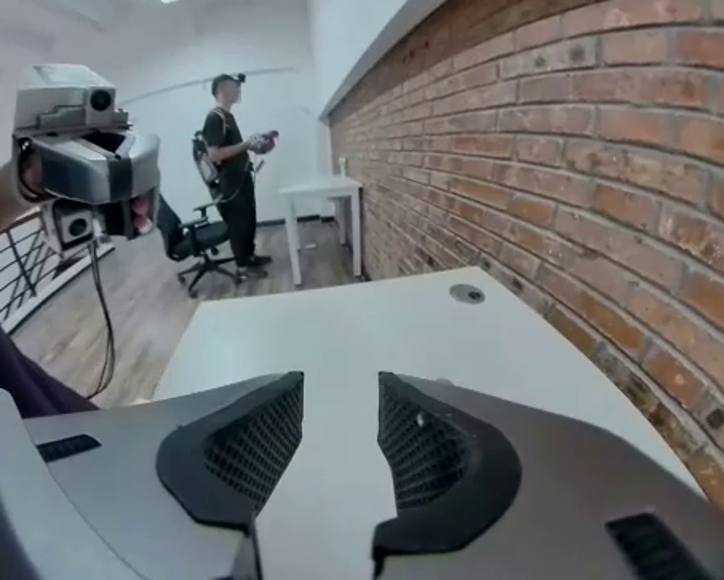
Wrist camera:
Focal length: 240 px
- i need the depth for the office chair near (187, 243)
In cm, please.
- 154.5 cm
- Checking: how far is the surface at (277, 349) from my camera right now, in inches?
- 13.2 in
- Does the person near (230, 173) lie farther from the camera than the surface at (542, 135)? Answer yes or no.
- yes
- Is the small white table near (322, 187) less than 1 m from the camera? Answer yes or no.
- no
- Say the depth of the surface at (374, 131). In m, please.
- 1.169 m
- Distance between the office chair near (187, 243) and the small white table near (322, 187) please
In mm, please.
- 1129 mm
